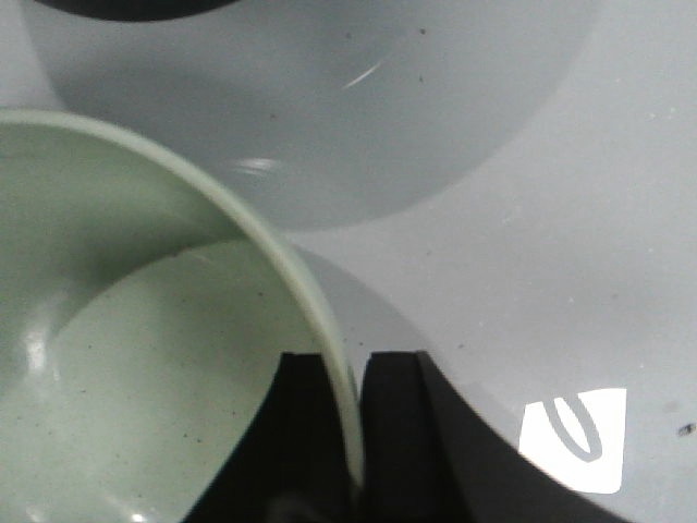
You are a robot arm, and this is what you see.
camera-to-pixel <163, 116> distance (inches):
6
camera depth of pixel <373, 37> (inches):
6
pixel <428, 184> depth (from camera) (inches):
6
